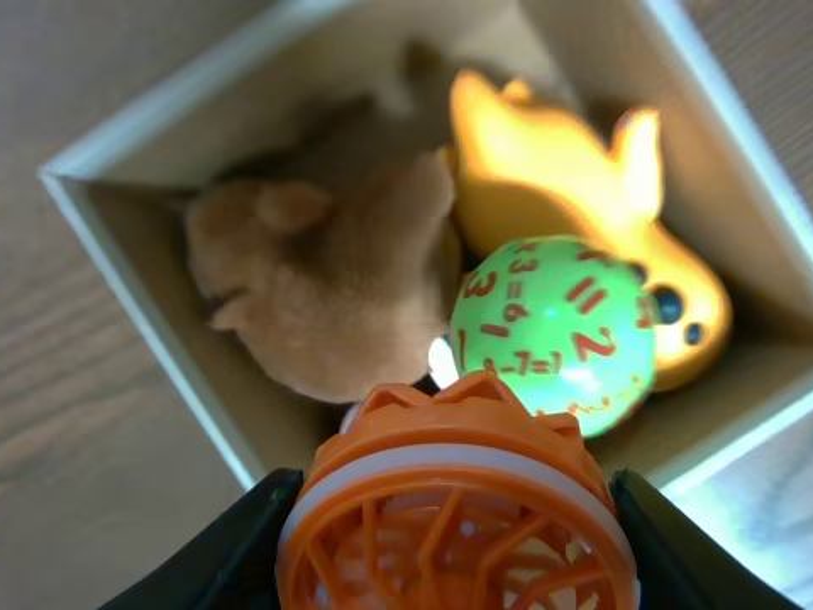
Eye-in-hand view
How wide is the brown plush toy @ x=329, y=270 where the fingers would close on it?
Close to 3.4 inches.
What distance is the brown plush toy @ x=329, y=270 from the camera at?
It's 7.4 inches away.
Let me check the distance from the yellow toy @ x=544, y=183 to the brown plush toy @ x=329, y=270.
It comes to 3.3 inches.
